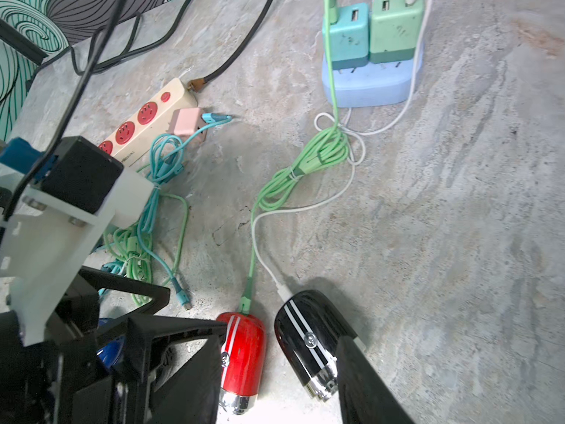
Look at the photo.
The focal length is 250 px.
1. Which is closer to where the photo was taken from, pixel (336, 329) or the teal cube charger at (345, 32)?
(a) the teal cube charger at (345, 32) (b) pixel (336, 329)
b
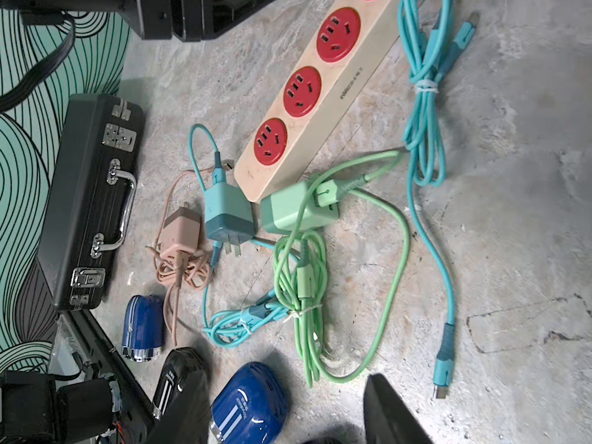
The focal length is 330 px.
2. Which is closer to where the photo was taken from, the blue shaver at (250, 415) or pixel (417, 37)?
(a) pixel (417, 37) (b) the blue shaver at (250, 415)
a
